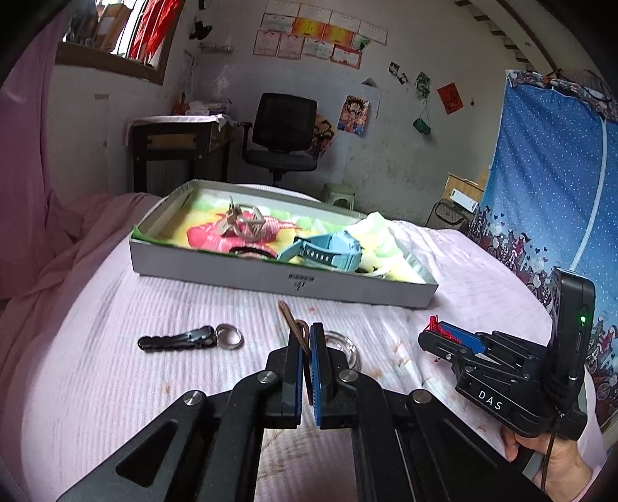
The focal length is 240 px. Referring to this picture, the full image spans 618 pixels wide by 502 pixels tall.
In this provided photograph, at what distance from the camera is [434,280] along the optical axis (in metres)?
0.28

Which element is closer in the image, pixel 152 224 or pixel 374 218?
pixel 152 224

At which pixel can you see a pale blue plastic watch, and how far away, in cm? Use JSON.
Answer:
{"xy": [328, 253], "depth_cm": 26.6}

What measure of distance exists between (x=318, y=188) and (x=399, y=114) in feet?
3.78

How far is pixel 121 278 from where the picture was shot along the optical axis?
18.5 cm

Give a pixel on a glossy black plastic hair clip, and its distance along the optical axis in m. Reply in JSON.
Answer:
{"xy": [177, 340], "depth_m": 0.140}

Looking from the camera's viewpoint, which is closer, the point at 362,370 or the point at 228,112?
the point at 362,370

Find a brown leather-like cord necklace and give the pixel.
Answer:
[292,323]

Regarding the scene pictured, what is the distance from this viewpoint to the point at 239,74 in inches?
56.11

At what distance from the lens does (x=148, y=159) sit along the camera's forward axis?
766 mm

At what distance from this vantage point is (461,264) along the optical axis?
20.44 inches

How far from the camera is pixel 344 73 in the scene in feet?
5.17

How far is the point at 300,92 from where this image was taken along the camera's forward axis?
1.64 metres

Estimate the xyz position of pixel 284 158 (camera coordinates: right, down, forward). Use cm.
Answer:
(-14.2, -75.9, 150.6)

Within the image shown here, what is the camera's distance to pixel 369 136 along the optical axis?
1.97 metres

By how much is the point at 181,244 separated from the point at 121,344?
0.14 metres

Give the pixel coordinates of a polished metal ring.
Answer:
[229, 338]

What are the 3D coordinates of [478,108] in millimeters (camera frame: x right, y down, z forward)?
(2144, -1989, 1830)

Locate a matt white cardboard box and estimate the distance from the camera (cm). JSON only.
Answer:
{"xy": [270, 276], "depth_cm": 21.0}

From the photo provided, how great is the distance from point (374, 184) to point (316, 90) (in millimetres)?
1114

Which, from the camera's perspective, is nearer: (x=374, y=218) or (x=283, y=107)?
(x=374, y=218)

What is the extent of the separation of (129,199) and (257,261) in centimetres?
67.7
